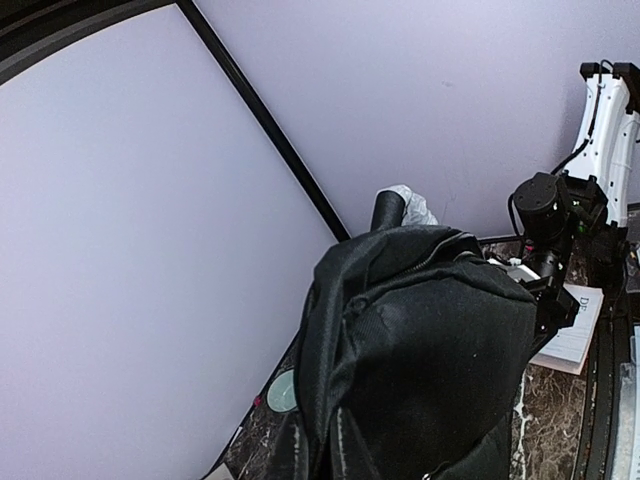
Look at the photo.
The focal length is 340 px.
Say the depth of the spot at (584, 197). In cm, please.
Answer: 34.5 cm
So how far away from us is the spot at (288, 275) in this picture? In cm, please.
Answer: 96.8 cm
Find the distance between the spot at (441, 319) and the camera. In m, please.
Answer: 0.125 m
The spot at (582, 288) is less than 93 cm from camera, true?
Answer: yes
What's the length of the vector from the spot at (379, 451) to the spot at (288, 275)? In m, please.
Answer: 0.858 m
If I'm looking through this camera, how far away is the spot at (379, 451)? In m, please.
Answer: 0.115 m
